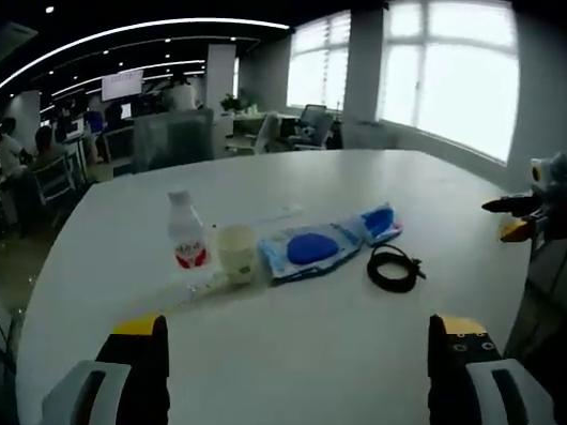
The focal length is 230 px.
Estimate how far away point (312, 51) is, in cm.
334.8
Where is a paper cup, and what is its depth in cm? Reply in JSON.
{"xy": [236, 253], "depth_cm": 32.2}
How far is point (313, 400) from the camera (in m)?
0.197
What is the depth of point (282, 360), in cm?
24.6
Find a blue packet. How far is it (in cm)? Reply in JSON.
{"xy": [377, 223], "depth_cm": 50.5}
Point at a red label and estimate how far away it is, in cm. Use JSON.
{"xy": [188, 249], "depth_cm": 28.5}
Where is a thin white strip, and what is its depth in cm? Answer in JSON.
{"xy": [276, 218], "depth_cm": 53.2}
